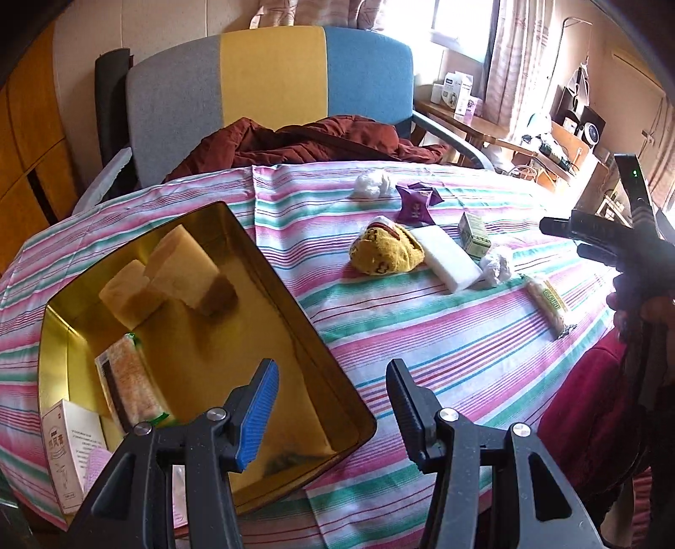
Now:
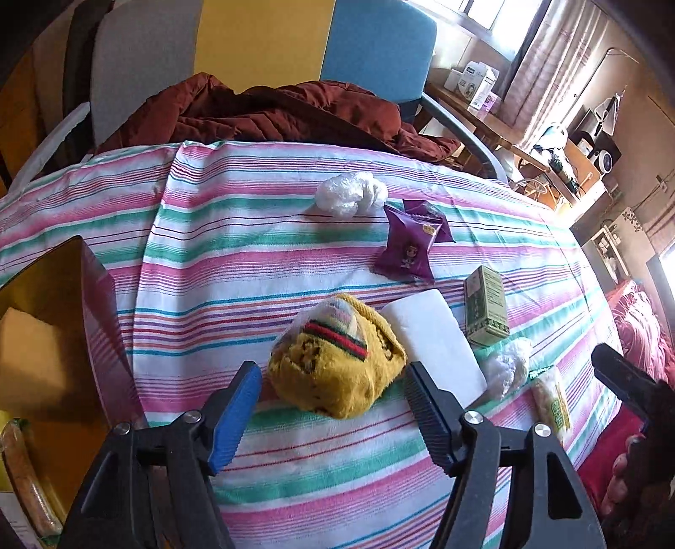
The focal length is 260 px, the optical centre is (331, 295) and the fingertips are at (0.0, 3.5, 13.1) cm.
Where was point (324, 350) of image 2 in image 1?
[379, 231]
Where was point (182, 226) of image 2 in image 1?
[272, 210]
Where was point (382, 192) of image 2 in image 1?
[393, 180]
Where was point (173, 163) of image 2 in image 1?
[253, 177]
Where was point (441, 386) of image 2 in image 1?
[450, 270]
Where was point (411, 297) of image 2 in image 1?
[421, 228]
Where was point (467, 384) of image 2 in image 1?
[467, 268]
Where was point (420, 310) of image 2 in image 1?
[427, 233]
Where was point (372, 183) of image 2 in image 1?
[386, 175]
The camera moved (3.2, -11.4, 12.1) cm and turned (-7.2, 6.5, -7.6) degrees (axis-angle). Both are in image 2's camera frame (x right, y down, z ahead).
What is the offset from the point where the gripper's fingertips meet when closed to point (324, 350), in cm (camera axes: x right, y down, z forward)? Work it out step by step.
Match in image 1: (379, 231)
Lens distortion: small
Without the rotation = (379, 231) rotated by (7.2, -6.5, 7.6) degrees = (361, 202)
Shift in y = 202 - 350 = -148 px
Pixels from centre = 202 - 295 = -93 px
Depth = (focal length · move down - pixels from centre · move ahead) / shift = (260 · (-11.4) - (-93) · 12.1) / (-148) = (-2964 - (-1125.3)) / (-148) = -1838.7 / (-148) = 12.4 cm
Right of the camera = (x - centre x) · depth / focal length = (324 - 331) · 12.4 / 260 = -0.3 cm
Down from the camera = (y - centre y) · depth / focal length = (350 - 295) · 12.4 / 260 = 2.6 cm
From the fingertips = (right, down, depth) - fingertips = (-0.3, 2.6, 12.4) - (0.0, 3.5, 13.1) = (-0.3, -0.9, -0.7) cm
Between the fingers? yes
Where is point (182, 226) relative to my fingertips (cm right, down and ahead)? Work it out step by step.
Match in image 1: (272, 210)
Lens distortion: too large to triangulate
Depth by eye ≈ 20.1 cm
Right of the camera ≈ -13.4 cm
Down from the camera ≈ -6.2 cm
From the fingertips = (right, down, depth) - fingertips = (-13.4, -6.2, 20.1) - (0.0, 3.5, 13.1) = (-13.4, -9.7, 7.0) cm
Between the fingers? no
